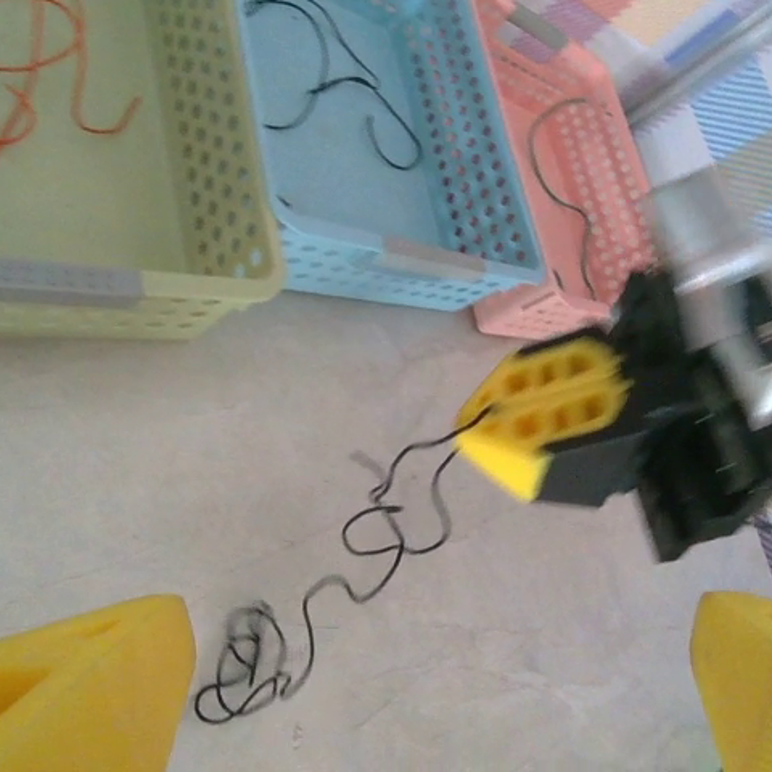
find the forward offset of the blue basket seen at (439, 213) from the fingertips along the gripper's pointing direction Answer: 0.437 meters.
